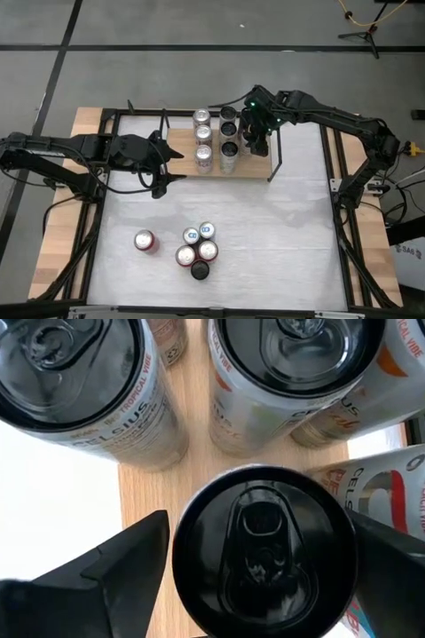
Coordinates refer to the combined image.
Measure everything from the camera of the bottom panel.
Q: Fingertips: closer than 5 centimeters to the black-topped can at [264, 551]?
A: yes
